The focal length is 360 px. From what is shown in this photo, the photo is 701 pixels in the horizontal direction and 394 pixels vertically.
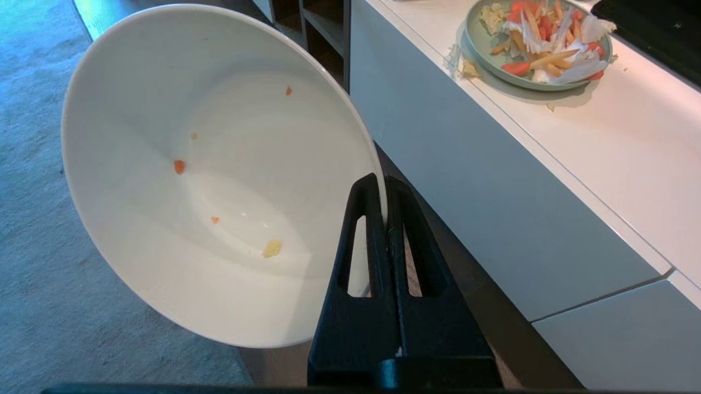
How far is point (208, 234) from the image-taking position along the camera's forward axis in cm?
17.7

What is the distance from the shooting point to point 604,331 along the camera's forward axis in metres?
0.48

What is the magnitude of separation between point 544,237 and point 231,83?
0.47 metres

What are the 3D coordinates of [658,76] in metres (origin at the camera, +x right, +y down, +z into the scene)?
(0.434, -0.170, 0.497)

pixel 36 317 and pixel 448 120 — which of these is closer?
pixel 448 120

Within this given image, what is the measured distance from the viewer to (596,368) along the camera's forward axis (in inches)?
21.14

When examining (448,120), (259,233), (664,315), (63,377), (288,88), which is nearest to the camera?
(288,88)

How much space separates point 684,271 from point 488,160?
9.68 inches

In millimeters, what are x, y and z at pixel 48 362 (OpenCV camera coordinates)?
(-579, 318, 678)

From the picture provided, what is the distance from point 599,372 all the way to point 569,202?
309 mm

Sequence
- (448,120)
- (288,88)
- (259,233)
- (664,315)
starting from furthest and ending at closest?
(448,120), (664,315), (259,233), (288,88)

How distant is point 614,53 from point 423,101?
0.920 ft

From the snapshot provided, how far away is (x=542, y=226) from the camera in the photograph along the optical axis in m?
0.48

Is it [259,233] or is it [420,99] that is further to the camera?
[420,99]

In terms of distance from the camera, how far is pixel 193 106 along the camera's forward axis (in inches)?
6.15

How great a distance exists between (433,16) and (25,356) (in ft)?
3.16

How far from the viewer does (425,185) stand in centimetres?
71.6

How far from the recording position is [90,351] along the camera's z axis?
0.69 metres

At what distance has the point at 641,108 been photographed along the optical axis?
0.47 metres

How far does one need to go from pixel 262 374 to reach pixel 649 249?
2.119 feet

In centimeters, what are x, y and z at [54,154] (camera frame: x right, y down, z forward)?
(-76.1, -10.9, 91.3)

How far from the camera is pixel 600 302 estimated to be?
0.46 meters

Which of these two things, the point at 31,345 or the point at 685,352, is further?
the point at 31,345
